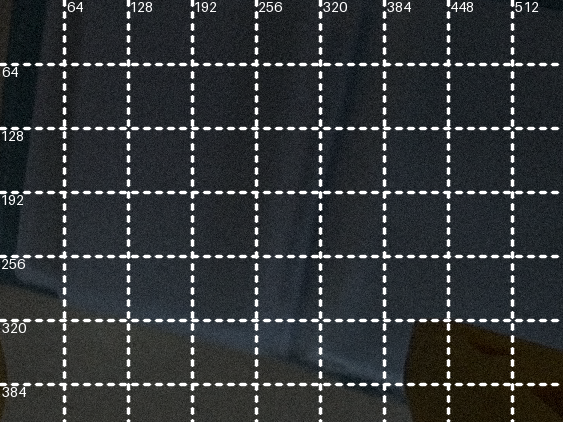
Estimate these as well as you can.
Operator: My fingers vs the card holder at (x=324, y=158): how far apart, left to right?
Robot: 1.1 in to the right
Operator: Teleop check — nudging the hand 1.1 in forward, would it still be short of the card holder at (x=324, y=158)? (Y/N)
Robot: Y
